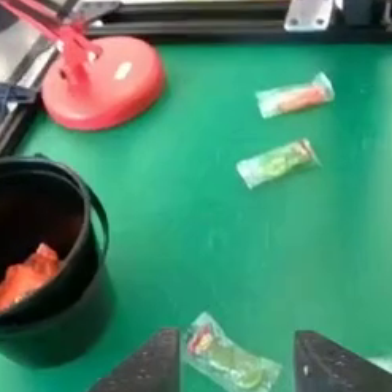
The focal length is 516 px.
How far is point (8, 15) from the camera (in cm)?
248.5
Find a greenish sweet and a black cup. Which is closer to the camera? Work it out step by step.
Greenish sweet: pixel (232, 362), depth: about 39.4 cm
Black cup: pixel (5, 267), depth: about 46.0 cm
Depths: 39.4 < 46.0
Closer: greenish sweet
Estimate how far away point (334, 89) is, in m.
0.552
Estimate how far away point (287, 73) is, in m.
0.581
